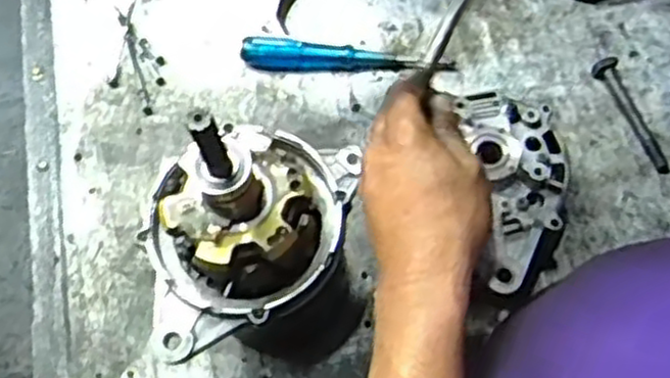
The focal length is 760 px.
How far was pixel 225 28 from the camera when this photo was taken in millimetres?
737

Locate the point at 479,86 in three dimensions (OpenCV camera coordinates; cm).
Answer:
(13.5, -9.6, 70.7)

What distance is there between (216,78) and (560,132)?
12.69 inches

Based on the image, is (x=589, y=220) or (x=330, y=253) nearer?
(x=330, y=253)

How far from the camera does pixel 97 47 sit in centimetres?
73.8

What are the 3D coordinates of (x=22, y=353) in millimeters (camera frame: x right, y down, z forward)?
(-273, 144, 661)

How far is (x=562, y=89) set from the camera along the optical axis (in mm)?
698

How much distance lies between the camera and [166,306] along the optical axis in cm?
48.7

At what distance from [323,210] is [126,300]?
22.7 centimetres

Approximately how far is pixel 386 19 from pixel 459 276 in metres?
0.38

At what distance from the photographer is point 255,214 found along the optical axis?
46.2 cm

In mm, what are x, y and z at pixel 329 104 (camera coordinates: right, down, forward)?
(-5, -78, 700)

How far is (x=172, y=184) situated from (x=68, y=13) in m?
0.36

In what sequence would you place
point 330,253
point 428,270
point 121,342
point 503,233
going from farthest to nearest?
point 121,342
point 503,233
point 330,253
point 428,270

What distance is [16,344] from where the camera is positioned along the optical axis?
0.67m

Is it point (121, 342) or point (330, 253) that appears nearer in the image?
point (330, 253)

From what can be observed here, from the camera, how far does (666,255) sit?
40.6 cm

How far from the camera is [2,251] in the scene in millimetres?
694

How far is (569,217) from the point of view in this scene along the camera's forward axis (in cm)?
64.8

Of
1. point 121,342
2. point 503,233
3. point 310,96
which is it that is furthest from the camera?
point 310,96

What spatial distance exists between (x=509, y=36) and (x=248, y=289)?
1.226ft

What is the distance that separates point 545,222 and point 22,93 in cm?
51.8

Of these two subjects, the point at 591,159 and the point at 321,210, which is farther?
the point at 591,159
